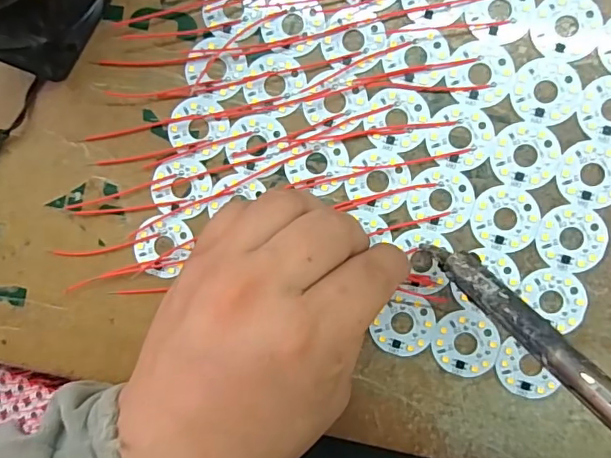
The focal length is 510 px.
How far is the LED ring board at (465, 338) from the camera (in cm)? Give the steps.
Edges: (430, 343), (500, 343)
True size ≈ 3.3 cm
Apparent size = 500 − 430 = 70 px
Distance = focal length × true size ÷ apparent size = 510 × 3.3 ÷ 70 = 24.0 cm
